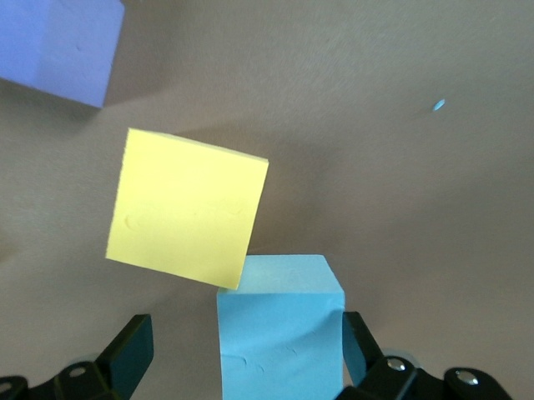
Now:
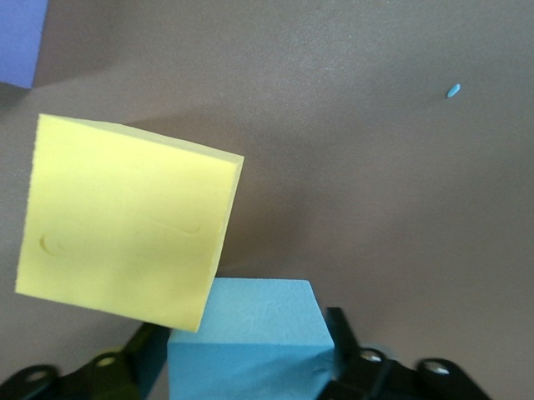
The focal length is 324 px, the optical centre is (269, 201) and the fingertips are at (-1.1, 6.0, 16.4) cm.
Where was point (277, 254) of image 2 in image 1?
[295, 239]
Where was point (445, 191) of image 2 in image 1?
[434, 187]
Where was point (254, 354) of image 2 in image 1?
[282, 301]
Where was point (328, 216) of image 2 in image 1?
[336, 208]
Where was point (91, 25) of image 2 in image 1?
[149, 58]
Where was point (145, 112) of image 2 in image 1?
[189, 124]
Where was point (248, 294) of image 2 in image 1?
[274, 264]
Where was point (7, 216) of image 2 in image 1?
[80, 208]
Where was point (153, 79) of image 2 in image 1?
[196, 99]
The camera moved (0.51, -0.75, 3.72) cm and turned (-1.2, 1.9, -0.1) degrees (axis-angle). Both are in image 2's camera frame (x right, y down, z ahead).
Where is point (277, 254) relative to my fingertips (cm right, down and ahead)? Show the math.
Match in image 1: (295, 239)
Lens distortion: small
Without the rotation = (295, 239) rotated by (1.2, -1.9, 0.1) degrees = (284, 232)
Shift in y = 232 - 254 = -22 px
Pixels from centre = 232 - 201 = 31 px
Depth = (focal length * move down - pixels from centre * move ahead) / shift = (324 * (-0.75) - 31 * 3.72) / (-22) = (-243 - 115.32) / (-22) = -358.32 / (-22) = 16.3 cm
Right of the camera = (x - centre x) * depth / focal length = (277 - 269) * 16.3 / 324 = 0.4 cm
Down from the camera = (y - centre y) * depth / focal length = (254 - 201) * 16.3 / 324 = 2.7 cm
From the fingertips = (right, down, depth) - fingertips = (0.4, 2.7, 16.3) - (-1.1, 6.0, 16.4) = (1.5, -3.3, -0.1) cm
Between the fingers? no
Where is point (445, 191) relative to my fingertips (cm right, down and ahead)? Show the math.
Match in image 1: (434, 187)
Lens distortion: small
Without the rotation = (434, 187) rotated by (1.2, -1.9, 0.1) degrees = (421, 181)
Shift in x = 421 - 445 = -24 px
Pixels from centre = 421 - 269 = 152 px
Depth = (focal length * move right - pixels from centre * move ahead) / shift = (324 * 0.51 - 152 * 3.72) / (-24) = (165.24 - 565.44) / (-24) = -400.2 / (-24) = 16.7 cm
Right of the camera = (x - centre x) * depth / focal length = (445 - 269) * 16.7 / 324 = 9.1 cm
Down from the camera = (y - centre y) * depth / focal length = (191 - 201) * 16.7 / 324 = -0.5 cm
From the fingertips = (right, down, depth) - fingertips = (9.1, -0.5, 16.7) - (-1.1, 6.0, 16.4) = (10.2, -6.5, 0.3) cm
Between the fingers? no
